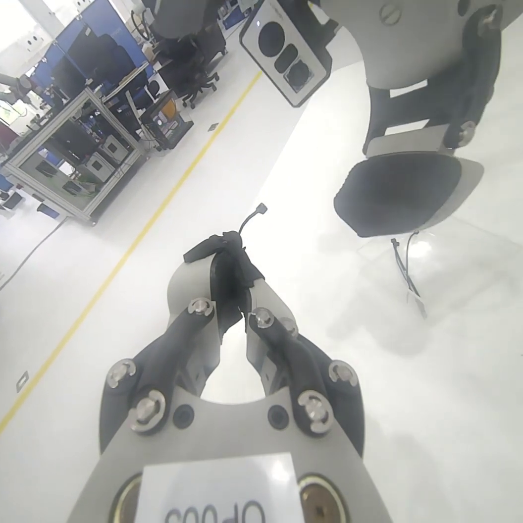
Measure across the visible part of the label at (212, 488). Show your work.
Real size ~ 3.4 cm
Edges: (141, 488), (297, 488)
Size in the image = 297 - 141 = 156 px
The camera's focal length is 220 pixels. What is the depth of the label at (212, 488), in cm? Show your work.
Depth = focal length * real size / size in the image = 220 * 3.4 / 156 = 4.8 cm
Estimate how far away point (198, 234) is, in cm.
165.3
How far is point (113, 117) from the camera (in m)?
2.59
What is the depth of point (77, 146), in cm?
271.6
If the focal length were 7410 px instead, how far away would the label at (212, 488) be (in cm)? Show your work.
Depth = focal length * real size / size in the image = 7410 * 3.4 / 156 = 161.5 cm
